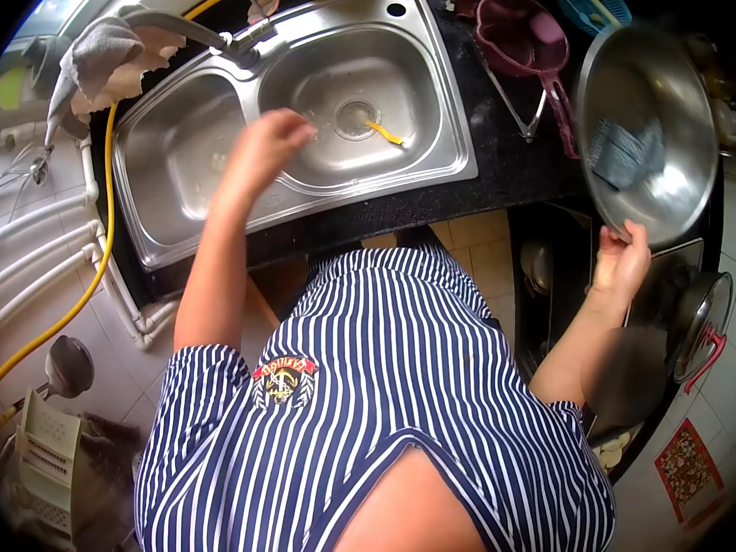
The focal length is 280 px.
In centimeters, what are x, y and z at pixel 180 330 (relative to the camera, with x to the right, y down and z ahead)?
(-22.7, 6.4, 28.3)

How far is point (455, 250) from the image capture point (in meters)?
1.253

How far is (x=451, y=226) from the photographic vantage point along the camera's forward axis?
1236mm

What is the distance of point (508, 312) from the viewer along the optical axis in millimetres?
1339

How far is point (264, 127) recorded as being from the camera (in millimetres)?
267

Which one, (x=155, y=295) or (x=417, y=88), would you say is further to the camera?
(x=155, y=295)

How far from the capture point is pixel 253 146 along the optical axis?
268 mm

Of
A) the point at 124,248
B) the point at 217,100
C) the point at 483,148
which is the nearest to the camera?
the point at 483,148

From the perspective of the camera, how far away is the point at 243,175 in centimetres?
26.9

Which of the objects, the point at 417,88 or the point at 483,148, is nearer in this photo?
the point at 483,148

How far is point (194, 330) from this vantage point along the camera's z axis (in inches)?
11.13

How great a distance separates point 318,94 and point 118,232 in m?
0.548

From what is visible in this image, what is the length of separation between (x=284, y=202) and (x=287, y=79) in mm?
256

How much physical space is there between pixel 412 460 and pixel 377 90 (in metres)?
0.622

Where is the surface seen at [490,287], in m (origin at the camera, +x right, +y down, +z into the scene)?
(0.612, 0.056, 1.320)

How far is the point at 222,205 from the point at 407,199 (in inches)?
11.31

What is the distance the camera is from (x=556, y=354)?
1.039 ft

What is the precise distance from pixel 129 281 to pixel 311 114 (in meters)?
0.558

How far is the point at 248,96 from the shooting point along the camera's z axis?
384 millimetres

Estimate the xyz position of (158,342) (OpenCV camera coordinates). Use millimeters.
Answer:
(-497, 154, 519)

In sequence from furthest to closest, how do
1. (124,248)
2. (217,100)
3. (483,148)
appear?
(217,100) > (124,248) > (483,148)

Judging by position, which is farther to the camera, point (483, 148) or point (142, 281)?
point (142, 281)

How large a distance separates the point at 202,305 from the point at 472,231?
3.872ft
